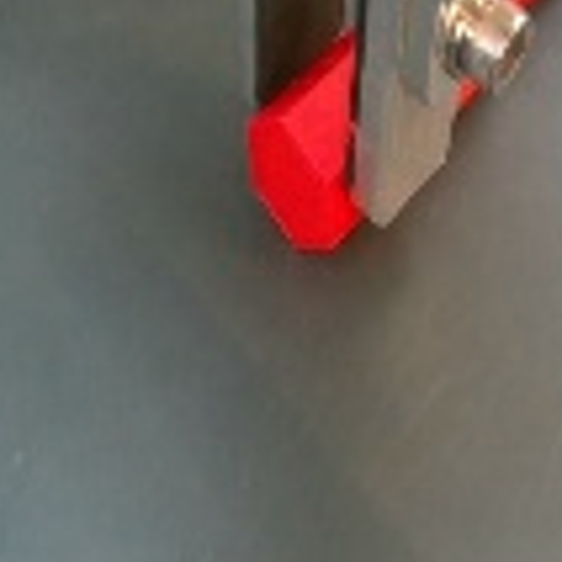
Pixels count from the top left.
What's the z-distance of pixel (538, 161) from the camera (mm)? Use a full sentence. Along the camera's viewing axis, pixel (538, 161) is 167 millimeters out.
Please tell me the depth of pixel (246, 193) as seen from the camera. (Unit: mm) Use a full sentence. Looking through the camera, pixel (246, 193) is about 161 millimeters away.
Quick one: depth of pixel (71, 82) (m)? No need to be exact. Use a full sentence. The camera sees pixel (71, 82) at a depth of 0.17 meters.
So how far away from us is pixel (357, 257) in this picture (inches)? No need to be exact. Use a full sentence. The camera is separated from pixel (357, 257) by 6 inches.
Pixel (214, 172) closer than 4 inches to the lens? no
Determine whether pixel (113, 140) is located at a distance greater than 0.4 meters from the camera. no
